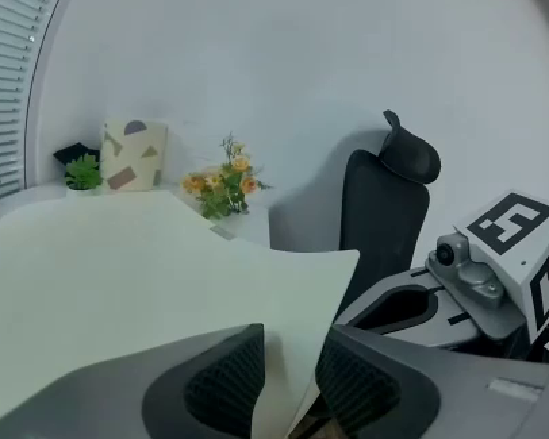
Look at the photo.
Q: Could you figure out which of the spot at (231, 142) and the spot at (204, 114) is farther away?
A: the spot at (204, 114)
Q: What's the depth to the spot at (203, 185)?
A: ~43.4 cm
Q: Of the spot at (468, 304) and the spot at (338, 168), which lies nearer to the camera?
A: the spot at (468, 304)
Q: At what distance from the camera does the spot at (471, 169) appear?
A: ~63.5 cm
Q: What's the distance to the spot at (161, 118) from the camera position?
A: ~55.5 cm
